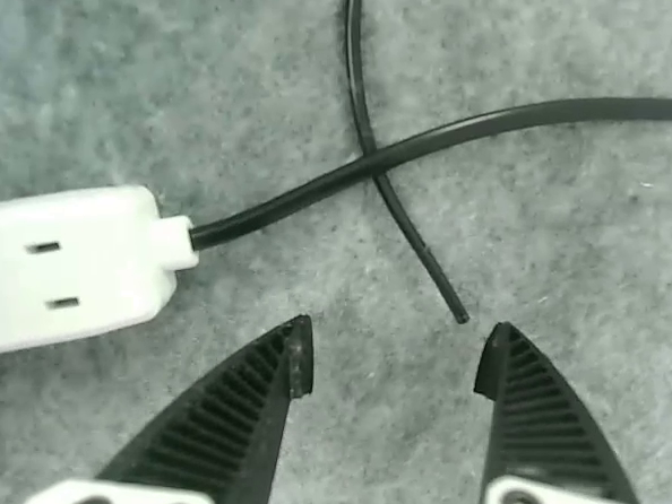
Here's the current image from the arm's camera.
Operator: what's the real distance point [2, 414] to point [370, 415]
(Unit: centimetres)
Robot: 10.1cm
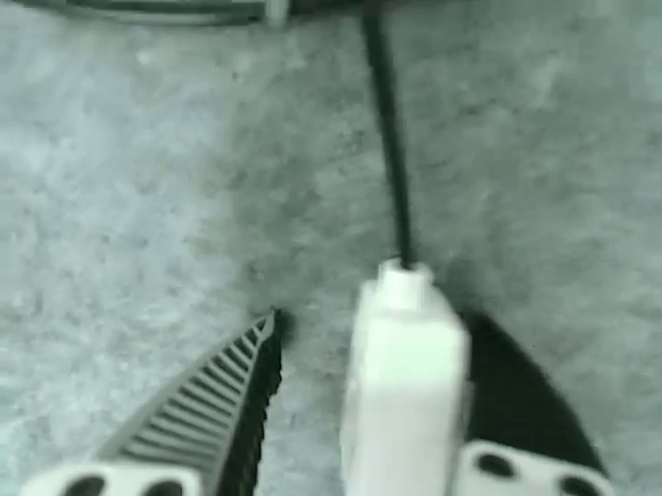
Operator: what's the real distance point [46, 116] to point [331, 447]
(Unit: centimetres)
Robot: 12.7cm
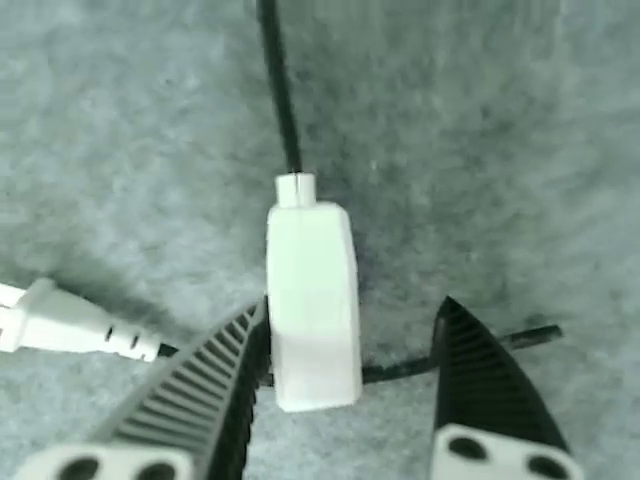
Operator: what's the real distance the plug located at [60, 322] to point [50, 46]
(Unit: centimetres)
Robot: 7.6cm
